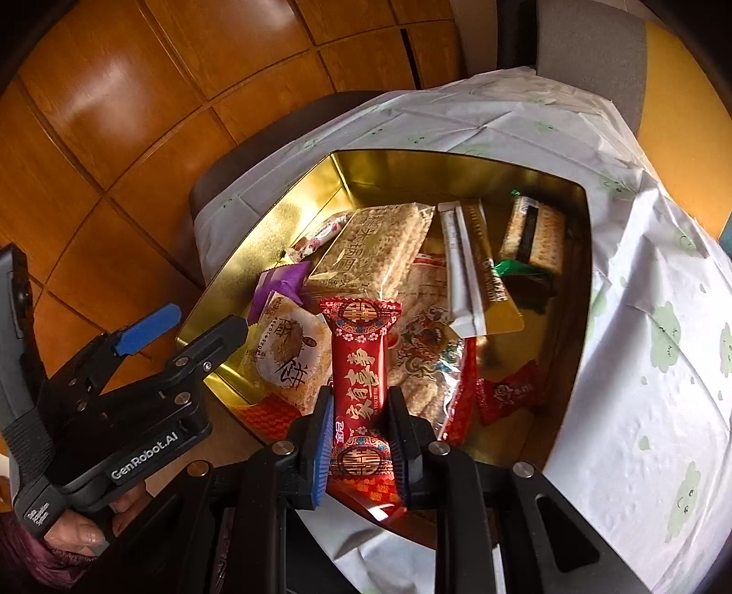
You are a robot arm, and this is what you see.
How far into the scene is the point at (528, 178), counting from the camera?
193 mm

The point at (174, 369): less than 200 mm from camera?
Yes

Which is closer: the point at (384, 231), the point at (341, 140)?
The point at (384, 231)

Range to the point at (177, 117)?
498 mm

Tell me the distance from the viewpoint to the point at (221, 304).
245 mm

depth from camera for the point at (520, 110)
319 mm

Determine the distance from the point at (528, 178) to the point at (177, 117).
836 mm

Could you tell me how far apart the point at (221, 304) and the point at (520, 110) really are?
535 mm

